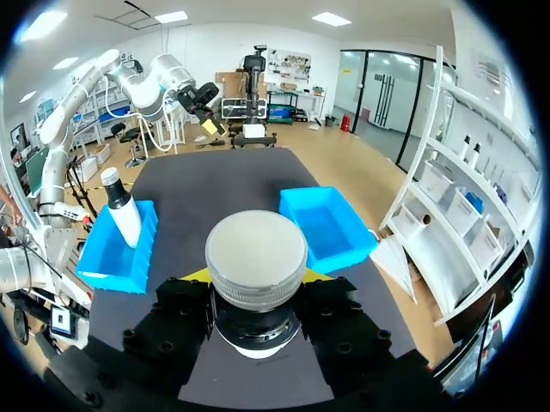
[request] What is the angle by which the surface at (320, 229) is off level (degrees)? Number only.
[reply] 2
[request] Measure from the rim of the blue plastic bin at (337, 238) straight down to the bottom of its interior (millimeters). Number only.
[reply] 68
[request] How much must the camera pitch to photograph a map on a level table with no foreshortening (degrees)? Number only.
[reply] 49
